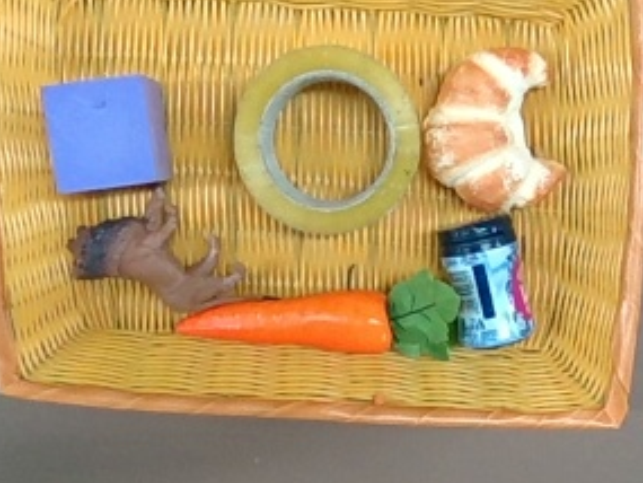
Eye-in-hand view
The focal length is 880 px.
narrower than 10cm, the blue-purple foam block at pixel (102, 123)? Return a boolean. true
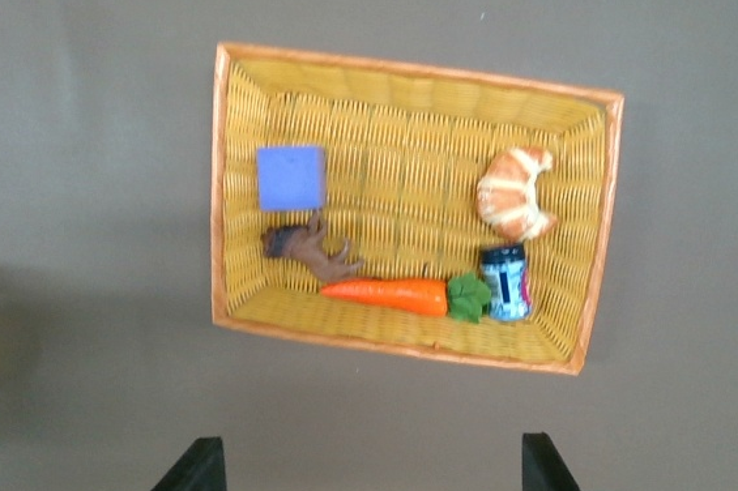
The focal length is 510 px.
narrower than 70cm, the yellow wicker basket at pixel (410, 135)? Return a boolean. true
